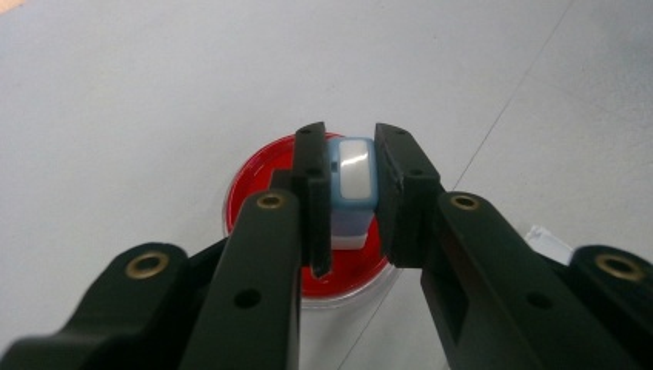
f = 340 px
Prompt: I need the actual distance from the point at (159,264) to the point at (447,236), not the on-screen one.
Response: 59 mm

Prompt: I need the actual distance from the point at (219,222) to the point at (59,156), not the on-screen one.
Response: 89 mm

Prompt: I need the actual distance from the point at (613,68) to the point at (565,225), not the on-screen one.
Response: 123 mm

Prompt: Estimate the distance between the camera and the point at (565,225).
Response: 154 mm

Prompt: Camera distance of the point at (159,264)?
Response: 63 mm

